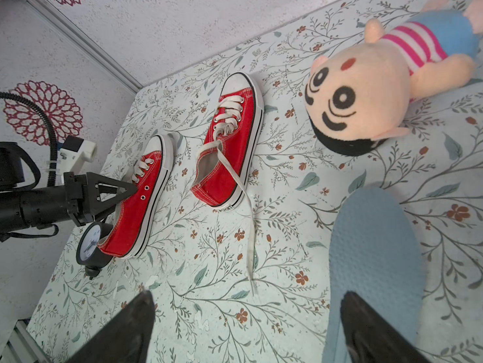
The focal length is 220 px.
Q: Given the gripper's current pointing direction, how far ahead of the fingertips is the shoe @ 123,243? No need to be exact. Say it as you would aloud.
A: Two hundred forty millimetres.
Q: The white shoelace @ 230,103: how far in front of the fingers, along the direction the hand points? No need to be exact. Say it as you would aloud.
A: Three hundred thirty millimetres.
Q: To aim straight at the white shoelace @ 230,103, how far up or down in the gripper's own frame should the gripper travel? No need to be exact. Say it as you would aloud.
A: Up: twenty-nine millimetres.
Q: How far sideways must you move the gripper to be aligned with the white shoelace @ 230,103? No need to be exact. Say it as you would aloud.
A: Left: thirty-four millimetres.
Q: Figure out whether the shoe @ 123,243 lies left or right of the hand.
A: Left.
